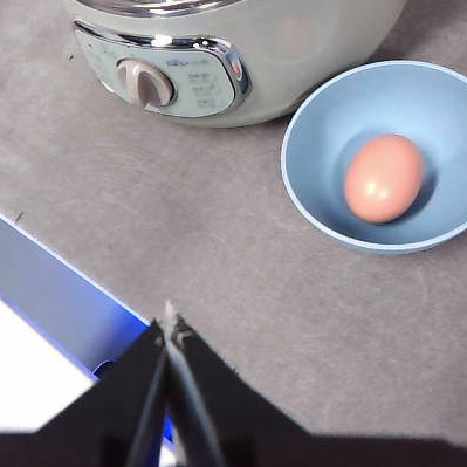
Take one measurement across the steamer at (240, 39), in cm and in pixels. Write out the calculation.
Physical size ≈ 20.4 cm
Edges: (76, 39), (384, 39)
Apparent size = 384 − 76 = 308 px
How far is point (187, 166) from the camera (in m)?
0.405
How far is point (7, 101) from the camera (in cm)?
49.1
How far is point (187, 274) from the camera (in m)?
0.373
